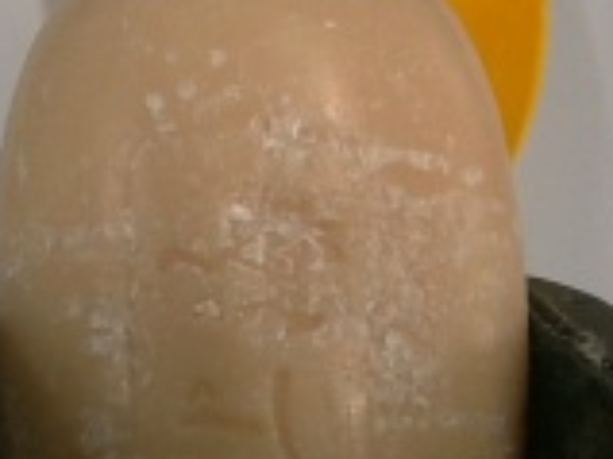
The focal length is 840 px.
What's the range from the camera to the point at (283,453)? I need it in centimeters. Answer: 7.1 cm
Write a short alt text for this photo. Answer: A close-up of a rounded, scuffed surface with whitish marks across it.
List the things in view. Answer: A large rounded beige object, part of something yellow-orange, part of a dark rounded object, and a pale grey background.
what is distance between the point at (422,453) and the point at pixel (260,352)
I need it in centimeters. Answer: 1.8 cm
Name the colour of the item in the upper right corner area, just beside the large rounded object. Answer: It is yellow-orange.
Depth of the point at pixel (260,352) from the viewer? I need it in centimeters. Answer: 7.1 cm
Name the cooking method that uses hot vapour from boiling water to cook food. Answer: Steaming
